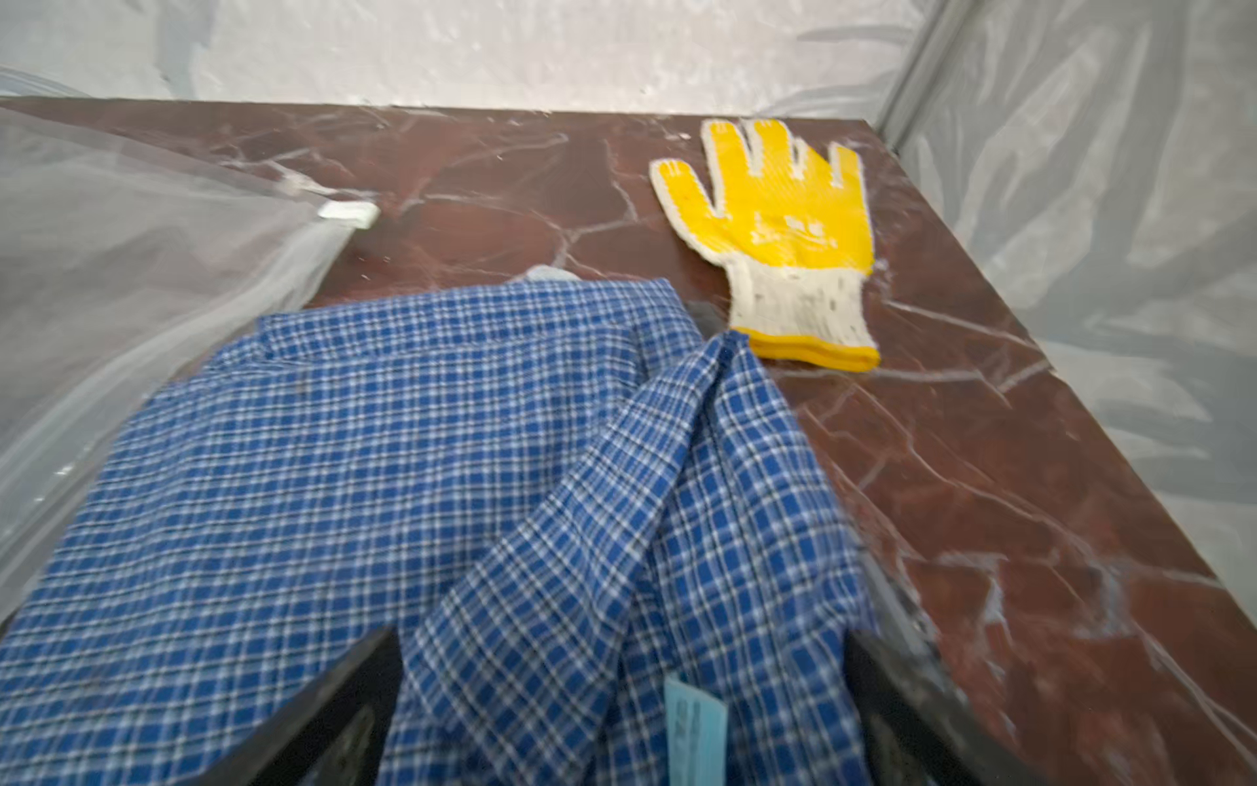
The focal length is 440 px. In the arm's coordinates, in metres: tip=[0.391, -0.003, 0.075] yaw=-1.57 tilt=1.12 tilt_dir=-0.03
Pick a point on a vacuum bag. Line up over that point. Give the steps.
Vacuum bag: pixel (135, 273)
Going straight down, the gripper lands at: (609, 685)
Offset right in the image ≈ -0.262 m
Offset up in the image ≈ 0.173 m
Image right, in the arm's axes = (cos(yaw), sin(yaw)) = (cos(-1.57), sin(-1.57)) = (0.001, -1.000)
Image up, in the arm's axes = (-sin(yaw), cos(yaw)) = (1.000, 0.001)
Move = offset right × image right + offset up × image up = -0.262 × (0.001, -1.000) + 0.173 × (1.000, 0.001) = (0.173, 0.262) m
Goal = tip + move = (0.391, -0.003) + (0.173, 0.262) = (0.564, 0.259) m
Length of the move = √(0.173² + 0.262²) = 0.314 m
Lined up before the move (within 0.02 m)? 0.314 ≥ 0.02, so no
